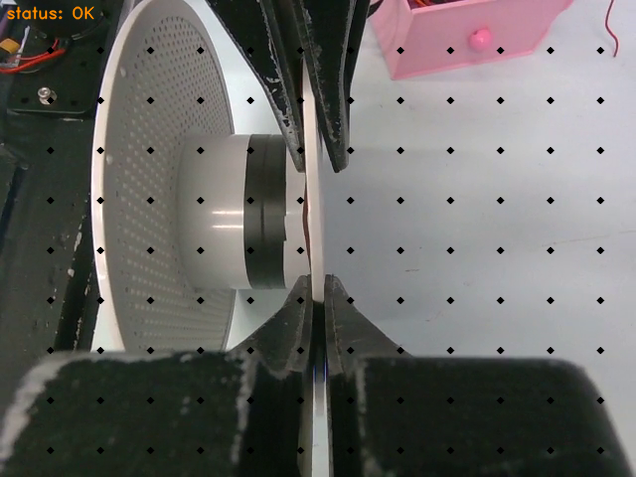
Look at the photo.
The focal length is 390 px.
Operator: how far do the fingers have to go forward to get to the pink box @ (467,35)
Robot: 0.261 m
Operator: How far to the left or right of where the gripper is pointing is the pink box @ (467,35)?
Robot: 0.126 m to the right
